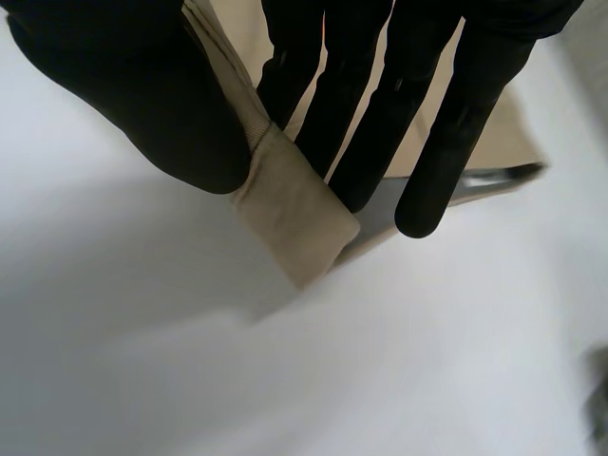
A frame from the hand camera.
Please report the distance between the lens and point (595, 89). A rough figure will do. 58 cm, roughly.
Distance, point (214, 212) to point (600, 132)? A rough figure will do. Approximately 65 cm.
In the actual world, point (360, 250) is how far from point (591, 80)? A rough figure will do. I'd say 59 cm.
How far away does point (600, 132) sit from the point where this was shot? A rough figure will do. Looks like 58 cm.
